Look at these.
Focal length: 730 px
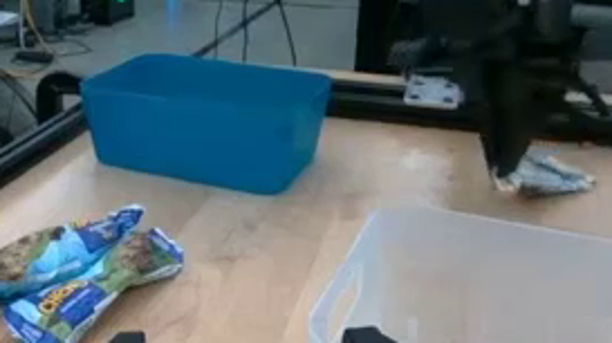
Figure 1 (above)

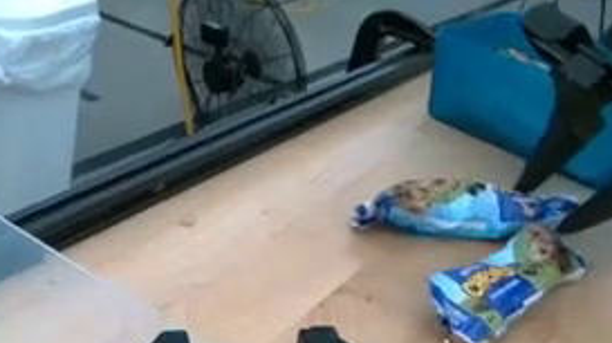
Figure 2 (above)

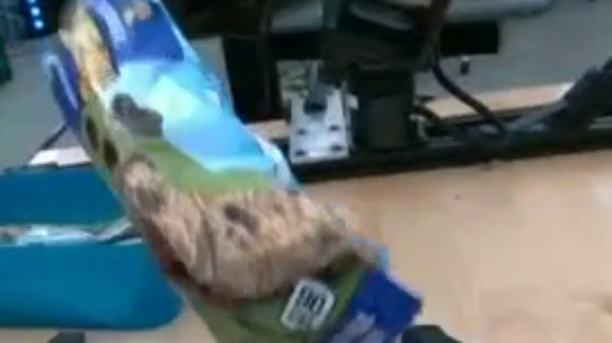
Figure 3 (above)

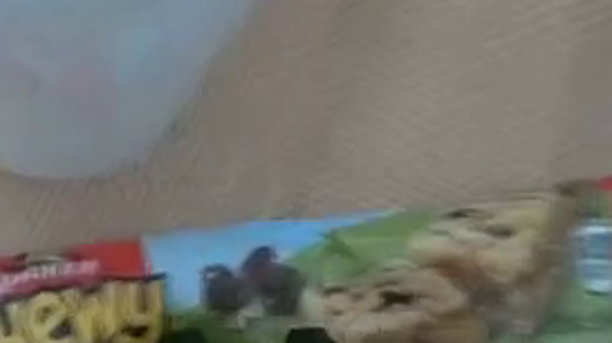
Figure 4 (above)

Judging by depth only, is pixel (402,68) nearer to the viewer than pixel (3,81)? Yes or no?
No.

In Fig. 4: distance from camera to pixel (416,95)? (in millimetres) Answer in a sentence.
From the look of it, pixel (416,95) is 152 millimetres from the camera.

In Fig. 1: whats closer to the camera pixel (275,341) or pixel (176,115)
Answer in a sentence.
Measured from the camera, the closer of pixel (275,341) and pixel (176,115) is pixel (275,341).

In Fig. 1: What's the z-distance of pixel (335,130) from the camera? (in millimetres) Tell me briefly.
From the lens, pixel (335,130) is about 713 millimetres away.

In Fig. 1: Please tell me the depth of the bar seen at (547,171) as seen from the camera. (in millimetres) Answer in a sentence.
The range from the camera to the bar seen at (547,171) is 620 millimetres.

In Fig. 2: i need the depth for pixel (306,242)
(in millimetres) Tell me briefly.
The distance between the lens and pixel (306,242) is 407 millimetres.

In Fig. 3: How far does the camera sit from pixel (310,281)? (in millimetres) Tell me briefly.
Measured from the camera, pixel (310,281) is 119 millimetres away.

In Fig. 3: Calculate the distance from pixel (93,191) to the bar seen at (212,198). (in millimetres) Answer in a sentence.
The actual distance between pixel (93,191) and the bar seen at (212,198) is close to 444 millimetres.

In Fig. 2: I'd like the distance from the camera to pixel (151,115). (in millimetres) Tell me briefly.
Looking through the camera, pixel (151,115) is about 2567 millimetres away.

